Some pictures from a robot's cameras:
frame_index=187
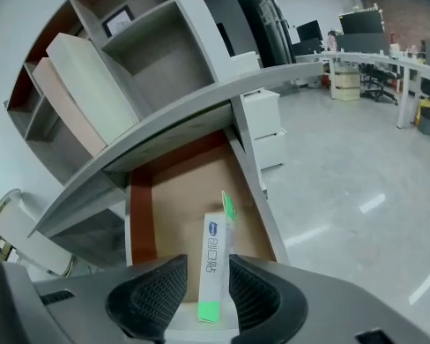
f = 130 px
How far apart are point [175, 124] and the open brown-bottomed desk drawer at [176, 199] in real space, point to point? 13.3 centimetres
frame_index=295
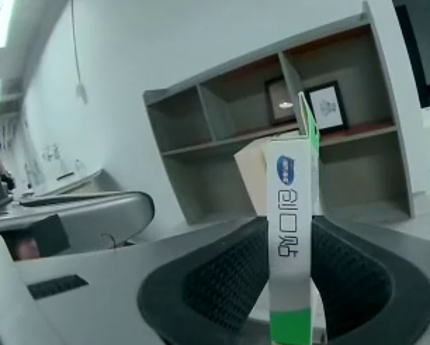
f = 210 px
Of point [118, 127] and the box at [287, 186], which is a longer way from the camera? point [118, 127]
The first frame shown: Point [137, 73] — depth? 40.1 centimetres
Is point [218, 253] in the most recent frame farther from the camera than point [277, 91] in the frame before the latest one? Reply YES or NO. NO
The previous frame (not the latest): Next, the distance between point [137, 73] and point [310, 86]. 351.1 centimetres
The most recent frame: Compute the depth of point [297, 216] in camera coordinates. 10.1 centimetres
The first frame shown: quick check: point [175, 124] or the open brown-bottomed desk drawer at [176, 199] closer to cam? point [175, 124]
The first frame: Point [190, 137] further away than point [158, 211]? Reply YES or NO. NO
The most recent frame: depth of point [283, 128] 57.8 centimetres
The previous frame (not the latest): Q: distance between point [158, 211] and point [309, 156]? 120.3 centimetres
